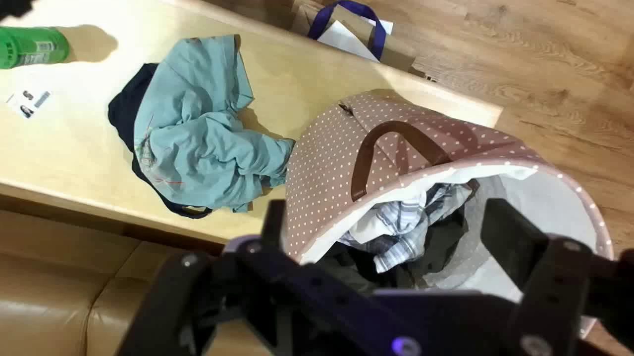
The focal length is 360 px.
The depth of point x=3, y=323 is 94.0 centimetres.
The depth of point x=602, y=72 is 129.0 centimetres.
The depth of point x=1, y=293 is 93.0 centimetres.
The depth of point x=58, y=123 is 76.3 centimetres.
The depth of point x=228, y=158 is 72.1 centimetres.
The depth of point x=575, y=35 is 123.2 centimetres.
